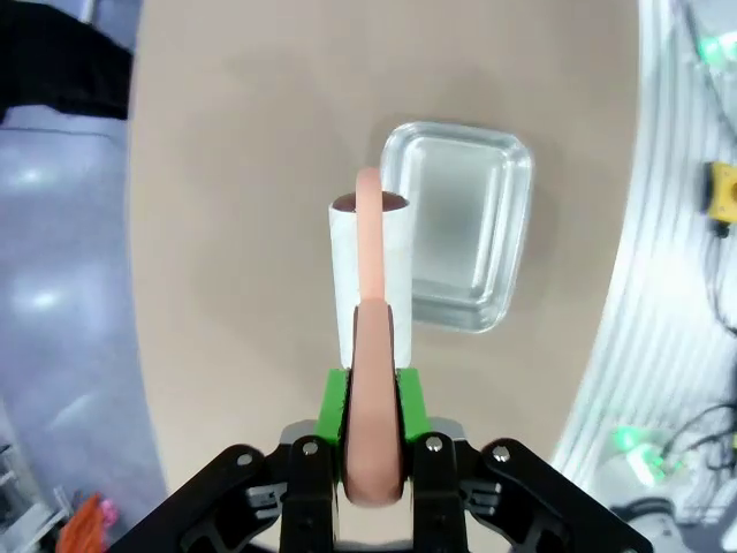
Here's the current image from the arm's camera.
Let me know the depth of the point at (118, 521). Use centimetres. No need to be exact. 230 centimetres from the camera.
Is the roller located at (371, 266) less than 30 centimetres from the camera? yes
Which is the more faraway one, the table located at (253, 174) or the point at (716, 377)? The point at (716, 377), I'd say.
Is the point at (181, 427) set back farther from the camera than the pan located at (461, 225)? yes
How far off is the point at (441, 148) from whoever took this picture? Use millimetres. About 396 millimetres from the camera.
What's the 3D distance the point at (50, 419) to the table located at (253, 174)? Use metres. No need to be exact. roughly 2.81 metres
